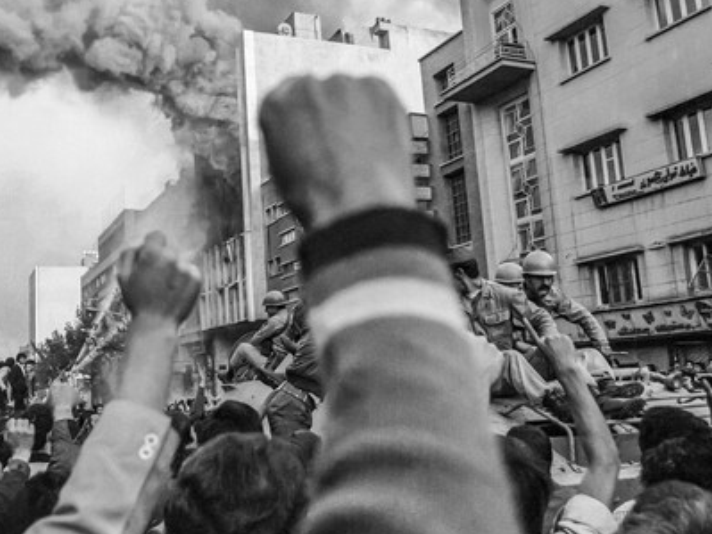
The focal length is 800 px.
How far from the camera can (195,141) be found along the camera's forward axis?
11.0m

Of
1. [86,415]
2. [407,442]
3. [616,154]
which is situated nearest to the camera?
[407,442]

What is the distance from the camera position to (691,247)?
65.4 ft

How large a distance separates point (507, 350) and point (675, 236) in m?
16.5

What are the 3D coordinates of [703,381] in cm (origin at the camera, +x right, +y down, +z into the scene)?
(171, 56, 401)

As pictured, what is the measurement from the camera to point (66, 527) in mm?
1261

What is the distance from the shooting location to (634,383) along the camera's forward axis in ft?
22.7

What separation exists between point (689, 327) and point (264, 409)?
15.0 metres

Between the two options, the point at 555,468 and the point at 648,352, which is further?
the point at 648,352

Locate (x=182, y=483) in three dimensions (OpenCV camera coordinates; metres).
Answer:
(-0.38, 0.48, 1.78)

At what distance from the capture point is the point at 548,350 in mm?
2402

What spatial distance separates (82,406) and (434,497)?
43.9 feet

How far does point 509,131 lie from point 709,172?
882cm

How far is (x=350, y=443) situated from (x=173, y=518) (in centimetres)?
127

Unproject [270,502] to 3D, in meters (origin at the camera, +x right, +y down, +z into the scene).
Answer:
(-0.18, 0.50, 1.71)

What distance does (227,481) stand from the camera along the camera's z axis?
173cm

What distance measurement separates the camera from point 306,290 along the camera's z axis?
647mm

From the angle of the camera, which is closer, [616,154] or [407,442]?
[407,442]

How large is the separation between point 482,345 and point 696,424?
1.13m

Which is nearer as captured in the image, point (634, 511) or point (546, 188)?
point (634, 511)

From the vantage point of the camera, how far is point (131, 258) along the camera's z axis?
121 cm

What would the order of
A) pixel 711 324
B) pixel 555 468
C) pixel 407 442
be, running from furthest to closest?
pixel 711 324 → pixel 555 468 → pixel 407 442

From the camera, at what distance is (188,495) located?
1.73m
